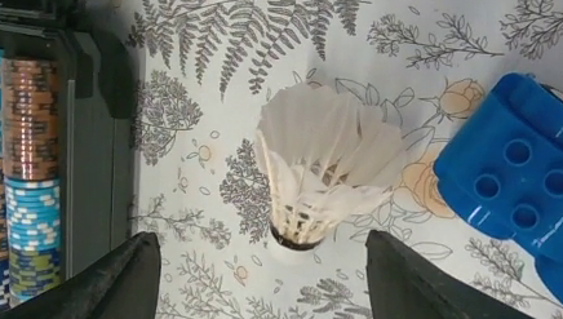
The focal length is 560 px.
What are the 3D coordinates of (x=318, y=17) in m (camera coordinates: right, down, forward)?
(0.017, -0.068, 0.271)

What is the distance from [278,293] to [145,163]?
0.391 feet

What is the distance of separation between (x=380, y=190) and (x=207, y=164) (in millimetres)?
126

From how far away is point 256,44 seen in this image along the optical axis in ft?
0.963

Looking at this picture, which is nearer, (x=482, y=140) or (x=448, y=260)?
(x=482, y=140)

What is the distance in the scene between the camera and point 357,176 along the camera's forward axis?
0.738 feet

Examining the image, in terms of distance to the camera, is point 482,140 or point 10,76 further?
point 10,76

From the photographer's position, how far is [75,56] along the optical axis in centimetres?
29.7

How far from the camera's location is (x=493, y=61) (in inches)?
9.06

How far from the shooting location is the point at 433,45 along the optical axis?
0.797ft

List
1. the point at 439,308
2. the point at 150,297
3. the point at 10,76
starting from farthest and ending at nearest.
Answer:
1. the point at 10,76
2. the point at 150,297
3. the point at 439,308

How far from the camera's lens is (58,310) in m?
0.089

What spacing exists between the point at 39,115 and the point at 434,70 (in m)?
0.212

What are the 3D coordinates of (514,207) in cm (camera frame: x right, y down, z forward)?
(8.2, 1.7, 19.7)

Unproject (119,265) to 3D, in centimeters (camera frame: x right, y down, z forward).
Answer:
(-3.3, 2.1, 11.2)

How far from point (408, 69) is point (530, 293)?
10.9 centimetres

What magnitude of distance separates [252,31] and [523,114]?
0.482 feet

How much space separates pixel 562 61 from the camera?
0.710 feet

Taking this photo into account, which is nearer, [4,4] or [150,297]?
[150,297]

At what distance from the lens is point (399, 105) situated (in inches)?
10.04

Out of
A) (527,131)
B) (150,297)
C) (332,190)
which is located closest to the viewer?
(150,297)

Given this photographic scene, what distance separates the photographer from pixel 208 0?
1.006 feet
